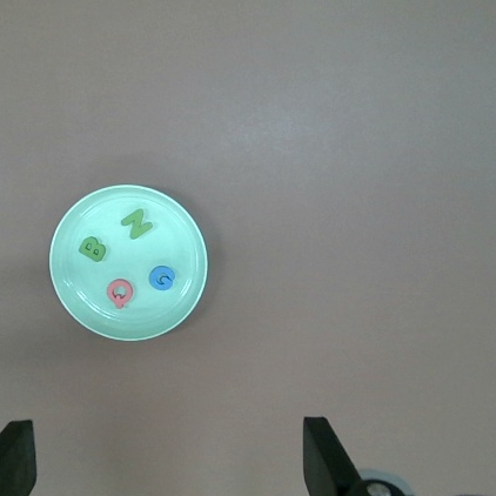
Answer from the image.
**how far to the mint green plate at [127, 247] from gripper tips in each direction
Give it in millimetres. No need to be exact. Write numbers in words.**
left by seventy-seven millimetres; up by twenty-seven millimetres; forward by four hundred thirty millimetres

